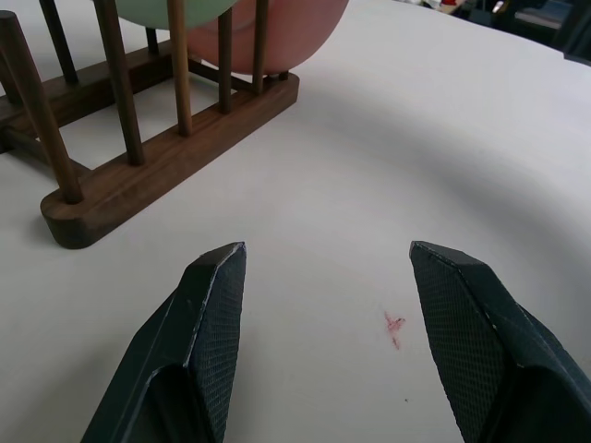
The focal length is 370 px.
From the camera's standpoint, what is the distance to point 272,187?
0.217 metres

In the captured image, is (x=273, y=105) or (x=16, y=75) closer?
(x=16, y=75)

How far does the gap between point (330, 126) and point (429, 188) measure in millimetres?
89

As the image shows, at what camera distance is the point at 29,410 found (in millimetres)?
118

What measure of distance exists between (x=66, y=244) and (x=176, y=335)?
133 millimetres

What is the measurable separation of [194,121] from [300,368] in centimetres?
15.9

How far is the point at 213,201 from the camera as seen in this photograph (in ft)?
0.662

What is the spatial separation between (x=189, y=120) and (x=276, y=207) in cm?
7.0

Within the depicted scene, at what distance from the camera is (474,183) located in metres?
0.245

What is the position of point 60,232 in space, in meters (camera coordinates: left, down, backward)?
(0.106, 0.004, -0.162)

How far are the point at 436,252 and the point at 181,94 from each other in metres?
0.160

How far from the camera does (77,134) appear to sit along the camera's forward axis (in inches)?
8.99

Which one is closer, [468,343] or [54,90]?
[468,343]

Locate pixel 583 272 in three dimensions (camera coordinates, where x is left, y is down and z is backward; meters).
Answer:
(-0.157, 0.027, -0.197)

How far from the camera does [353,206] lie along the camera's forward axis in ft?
0.696

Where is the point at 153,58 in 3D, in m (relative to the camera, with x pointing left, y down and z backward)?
(0.108, -0.126, -0.276)

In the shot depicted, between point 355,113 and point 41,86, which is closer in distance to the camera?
point 41,86

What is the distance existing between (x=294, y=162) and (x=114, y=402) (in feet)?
0.642

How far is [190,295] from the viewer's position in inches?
2.78

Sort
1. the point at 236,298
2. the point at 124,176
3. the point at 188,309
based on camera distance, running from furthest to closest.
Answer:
the point at 124,176, the point at 236,298, the point at 188,309

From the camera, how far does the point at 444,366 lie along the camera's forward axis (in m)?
0.085

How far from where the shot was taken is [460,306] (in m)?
0.074

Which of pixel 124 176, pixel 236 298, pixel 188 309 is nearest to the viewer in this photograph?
pixel 188 309
